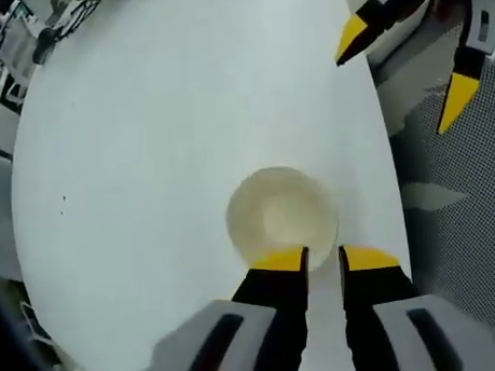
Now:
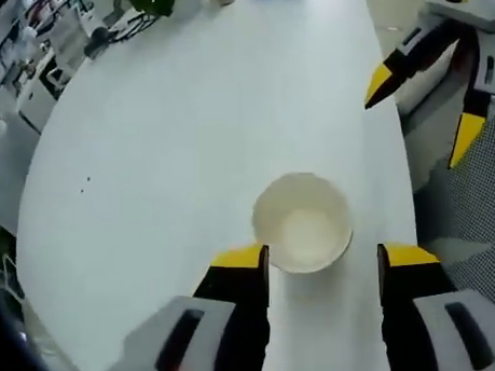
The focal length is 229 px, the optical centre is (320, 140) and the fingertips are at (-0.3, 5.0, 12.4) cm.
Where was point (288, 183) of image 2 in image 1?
[261, 181]
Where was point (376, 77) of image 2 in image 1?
[349, 29]
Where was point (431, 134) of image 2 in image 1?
[405, 83]
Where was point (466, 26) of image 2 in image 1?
out of view
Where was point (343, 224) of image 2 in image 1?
[328, 212]
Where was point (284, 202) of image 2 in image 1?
[258, 199]
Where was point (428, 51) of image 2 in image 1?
out of view
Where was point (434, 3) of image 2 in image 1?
out of view
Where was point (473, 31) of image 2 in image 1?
out of view
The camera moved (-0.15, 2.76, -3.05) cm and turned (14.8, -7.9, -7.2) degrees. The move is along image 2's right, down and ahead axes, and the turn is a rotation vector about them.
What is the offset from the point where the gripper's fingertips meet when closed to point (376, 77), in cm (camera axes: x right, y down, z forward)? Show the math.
In image 1: (349, 29)
Lens distortion: too large to triangulate
Estimated depth ≈ 23.7 cm
Right of the camera ≈ 6.1 cm
Down from the camera ≈ -6.9 cm
From the fingertips = (right, down, depth) - fingertips = (6.1, -6.9, 23.7) - (-0.3, 5.0, 12.4) = (6.4, -11.9, 11.3) cm
Between the fingers? no
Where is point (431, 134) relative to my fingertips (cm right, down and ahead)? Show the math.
In image 1: (405, 83)
Lens distortion: too large to triangulate
Estimated depth ≈ 32.1 cm
Right of the camera ≈ 17.0 cm
Down from the camera ≈ -0.9 cm
From the fingertips = (right, down, depth) - fingertips = (17.0, -0.9, 32.1) - (-0.3, 5.0, 12.4) = (17.3, -5.9, 19.7) cm
Between the fingers? no
